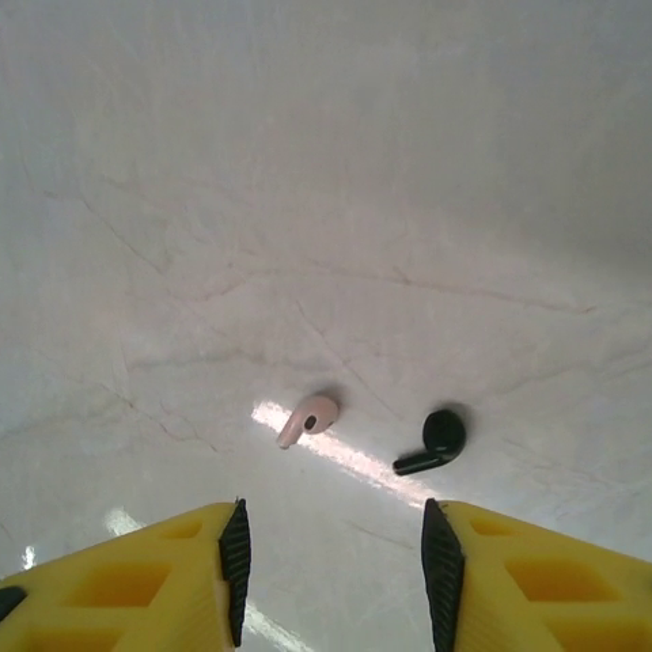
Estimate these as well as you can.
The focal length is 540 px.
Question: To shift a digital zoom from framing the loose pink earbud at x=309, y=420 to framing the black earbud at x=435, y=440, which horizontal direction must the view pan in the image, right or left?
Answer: Right.

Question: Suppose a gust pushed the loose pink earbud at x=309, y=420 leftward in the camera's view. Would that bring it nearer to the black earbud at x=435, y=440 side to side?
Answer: No.

